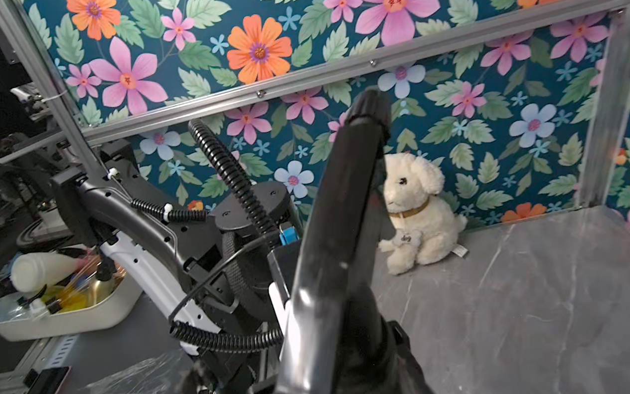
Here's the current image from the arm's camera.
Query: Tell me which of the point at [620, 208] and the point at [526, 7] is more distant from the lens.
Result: The point at [620, 208] lies farther out.
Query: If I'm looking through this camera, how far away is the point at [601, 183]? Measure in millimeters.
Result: Somewhere near 751 mm.
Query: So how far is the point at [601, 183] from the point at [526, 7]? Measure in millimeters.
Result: I get 391 mm.
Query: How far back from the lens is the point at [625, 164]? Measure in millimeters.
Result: It's 702 mm away.
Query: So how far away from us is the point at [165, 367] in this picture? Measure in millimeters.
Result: Depth: 637 mm.
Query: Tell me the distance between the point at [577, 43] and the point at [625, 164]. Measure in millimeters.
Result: About 247 mm.
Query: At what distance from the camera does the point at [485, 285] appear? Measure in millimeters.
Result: About 661 mm from the camera.
